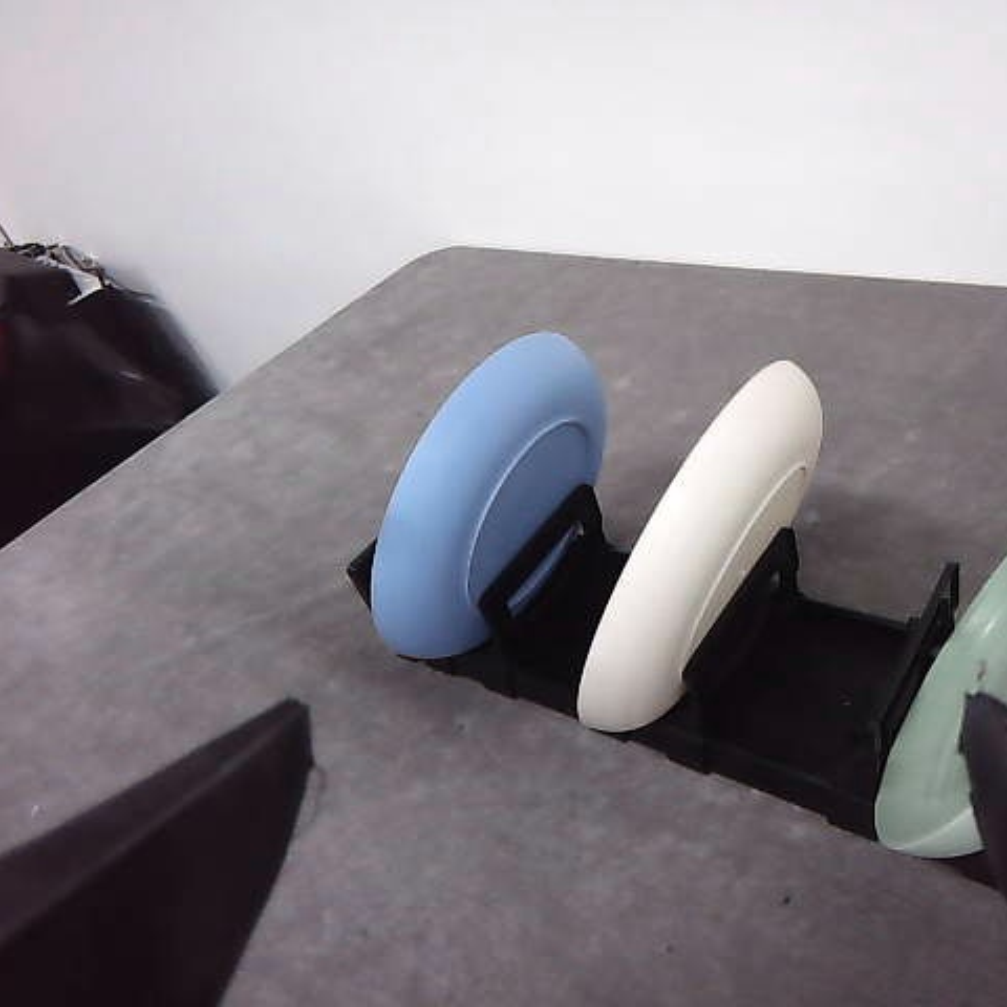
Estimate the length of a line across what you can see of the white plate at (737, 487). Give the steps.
Actual size ≈ 18.0 cm
Edges: (588, 725), (808, 380)
Size in pixels = √((808 − 588)² + (725 − 380)²) = 409 px
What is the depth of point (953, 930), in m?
0.40
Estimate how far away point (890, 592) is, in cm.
54.5
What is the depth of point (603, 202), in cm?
94.5
